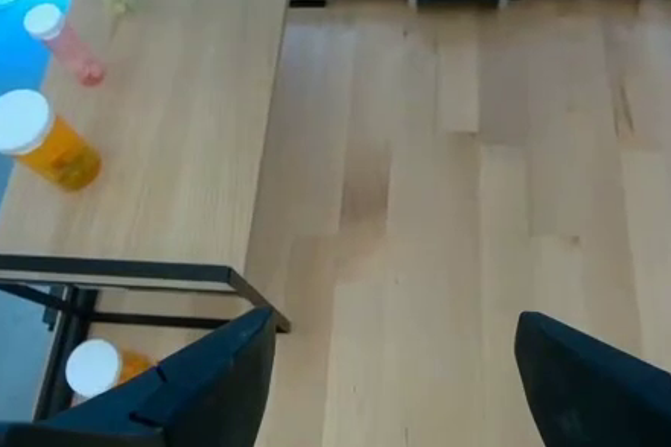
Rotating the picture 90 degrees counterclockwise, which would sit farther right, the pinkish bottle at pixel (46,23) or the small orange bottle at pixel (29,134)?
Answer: the small orange bottle
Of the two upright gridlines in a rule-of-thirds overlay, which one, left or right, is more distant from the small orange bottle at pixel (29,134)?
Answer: right
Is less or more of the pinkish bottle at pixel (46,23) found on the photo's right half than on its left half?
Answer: less
